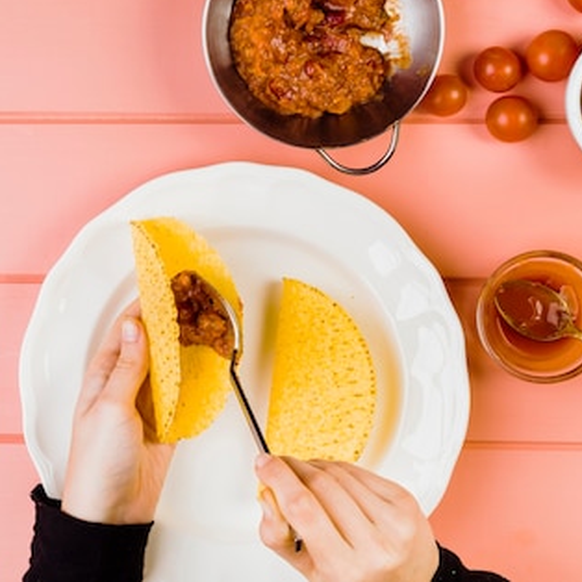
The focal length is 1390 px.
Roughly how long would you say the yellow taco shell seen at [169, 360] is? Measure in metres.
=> 0.125 meters.
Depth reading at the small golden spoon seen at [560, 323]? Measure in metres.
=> 0.818 meters.
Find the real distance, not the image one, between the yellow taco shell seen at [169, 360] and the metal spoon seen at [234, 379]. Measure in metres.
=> 0.046 meters.
